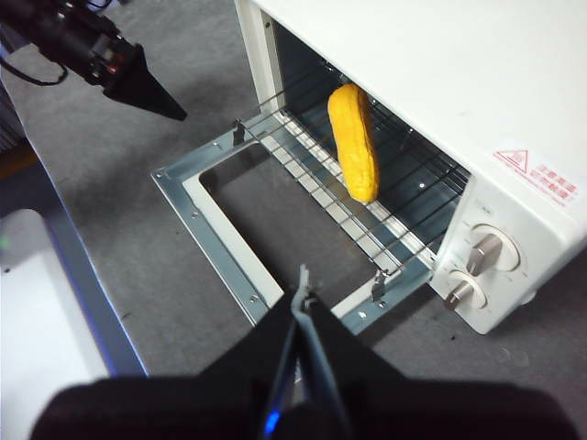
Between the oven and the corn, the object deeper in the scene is the corn.
